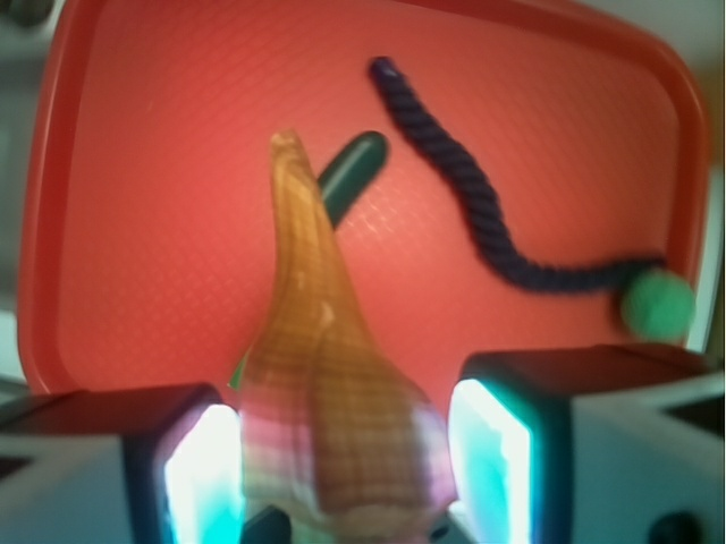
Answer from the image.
**Question:** What's the camera's distance to the red tray at (x=148, y=194), in cm?
**Answer:** 20.8 cm

**Question:** the depth at the surface at (x=150, y=50), in cm?
**Answer:** 20.1 cm

**Question:** Distance of the surface at (x=655, y=211) from the lens, in cm?
**Answer:** 21.5 cm

